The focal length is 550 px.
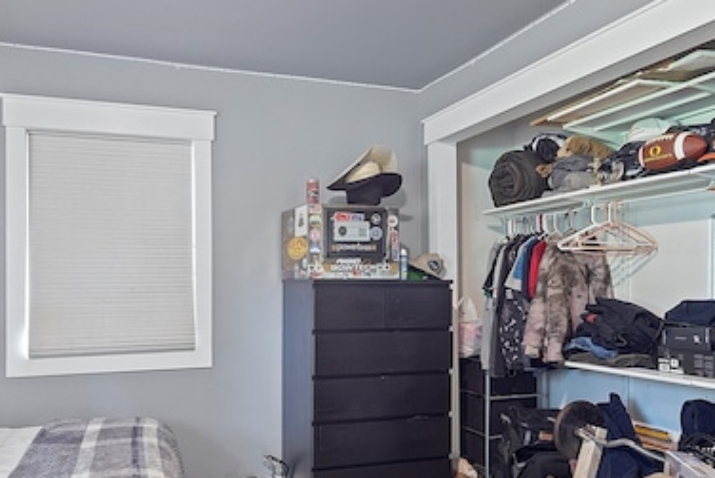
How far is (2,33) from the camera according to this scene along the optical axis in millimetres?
2541

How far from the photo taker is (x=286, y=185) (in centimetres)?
332

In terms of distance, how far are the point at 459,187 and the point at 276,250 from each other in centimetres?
135

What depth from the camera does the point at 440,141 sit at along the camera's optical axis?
142 inches

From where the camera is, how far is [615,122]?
11.2 feet

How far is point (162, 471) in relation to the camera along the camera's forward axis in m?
1.80

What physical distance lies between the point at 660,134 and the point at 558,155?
0.57 metres

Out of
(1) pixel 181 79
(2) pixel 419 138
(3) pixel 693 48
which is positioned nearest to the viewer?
(3) pixel 693 48

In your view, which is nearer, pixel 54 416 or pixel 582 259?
pixel 54 416

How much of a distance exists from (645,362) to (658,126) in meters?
1.17

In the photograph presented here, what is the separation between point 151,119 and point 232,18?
749mm

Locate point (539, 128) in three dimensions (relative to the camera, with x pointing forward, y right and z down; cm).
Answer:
(397, 116, -71)

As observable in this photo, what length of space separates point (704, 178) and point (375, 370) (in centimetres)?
169

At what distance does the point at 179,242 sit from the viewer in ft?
9.80

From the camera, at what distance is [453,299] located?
3318mm

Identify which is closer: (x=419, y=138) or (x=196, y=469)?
(x=196, y=469)

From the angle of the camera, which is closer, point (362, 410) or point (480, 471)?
point (362, 410)

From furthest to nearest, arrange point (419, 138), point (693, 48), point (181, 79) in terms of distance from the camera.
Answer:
point (419, 138)
point (181, 79)
point (693, 48)

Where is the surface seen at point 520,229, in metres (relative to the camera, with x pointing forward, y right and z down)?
(3.97, 1.06, -0.05)

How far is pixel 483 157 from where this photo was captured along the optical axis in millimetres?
4049

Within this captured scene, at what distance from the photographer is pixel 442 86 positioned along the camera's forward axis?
11.6 ft

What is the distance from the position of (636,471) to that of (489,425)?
3.18 feet

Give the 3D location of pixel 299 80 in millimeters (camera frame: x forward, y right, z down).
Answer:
(3396, -370, -943)
